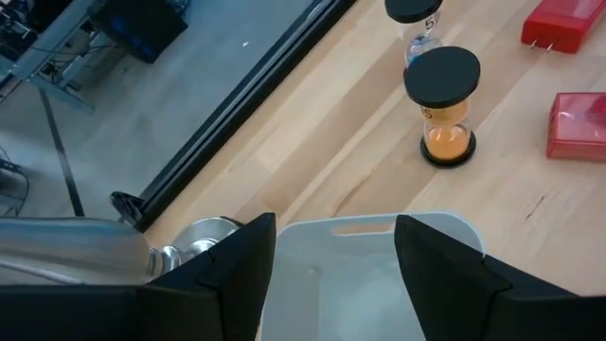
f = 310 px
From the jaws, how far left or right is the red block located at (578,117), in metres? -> 0.187m right
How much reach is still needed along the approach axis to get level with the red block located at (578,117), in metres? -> about 0.125m
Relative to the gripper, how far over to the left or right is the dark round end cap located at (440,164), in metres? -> 0.110m right
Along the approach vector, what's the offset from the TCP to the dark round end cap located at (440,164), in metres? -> about 0.163m
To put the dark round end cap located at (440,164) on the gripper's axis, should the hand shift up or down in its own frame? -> down
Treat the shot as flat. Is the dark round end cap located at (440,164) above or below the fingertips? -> above
